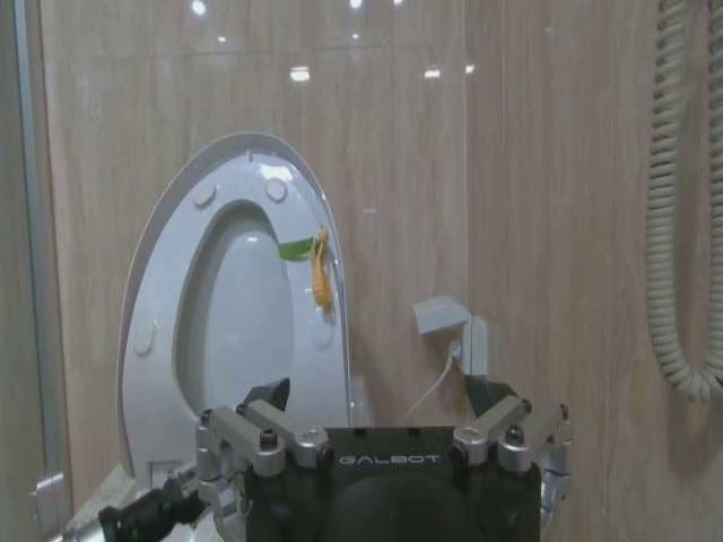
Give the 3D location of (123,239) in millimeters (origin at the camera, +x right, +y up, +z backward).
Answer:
(-635, 72, -947)

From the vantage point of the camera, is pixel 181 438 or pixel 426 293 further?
pixel 426 293

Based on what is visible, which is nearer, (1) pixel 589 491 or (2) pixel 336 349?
(1) pixel 589 491

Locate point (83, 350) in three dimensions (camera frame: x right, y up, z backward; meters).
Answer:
(-0.755, -0.150, -0.960)

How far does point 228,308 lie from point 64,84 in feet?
2.355

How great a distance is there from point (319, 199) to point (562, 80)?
398mm

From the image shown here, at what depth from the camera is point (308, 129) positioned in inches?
36.67

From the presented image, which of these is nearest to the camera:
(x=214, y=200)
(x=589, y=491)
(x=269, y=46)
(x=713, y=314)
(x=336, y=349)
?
(x=713, y=314)

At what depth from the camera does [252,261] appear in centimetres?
67.4

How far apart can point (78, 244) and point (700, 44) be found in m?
1.224

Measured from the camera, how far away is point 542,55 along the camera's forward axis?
559 mm

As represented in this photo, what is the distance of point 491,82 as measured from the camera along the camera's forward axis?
2.481 ft

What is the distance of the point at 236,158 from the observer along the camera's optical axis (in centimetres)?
68.2

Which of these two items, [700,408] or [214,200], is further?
[214,200]

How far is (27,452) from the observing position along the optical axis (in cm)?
91.2

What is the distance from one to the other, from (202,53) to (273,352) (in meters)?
0.639

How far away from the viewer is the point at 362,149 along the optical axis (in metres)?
0.937

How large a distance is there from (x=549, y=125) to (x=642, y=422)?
0.332 metres

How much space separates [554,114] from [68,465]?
1.295m

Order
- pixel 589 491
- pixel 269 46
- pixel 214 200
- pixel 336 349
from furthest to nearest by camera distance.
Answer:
pixel 269 46 > pixel 214 200 > pixel 336 349 > pixel 589 491

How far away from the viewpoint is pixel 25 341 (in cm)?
90.3

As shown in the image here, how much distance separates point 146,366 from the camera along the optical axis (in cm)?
59.5

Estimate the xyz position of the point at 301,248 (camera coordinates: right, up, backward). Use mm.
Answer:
(-108, 35, -619)
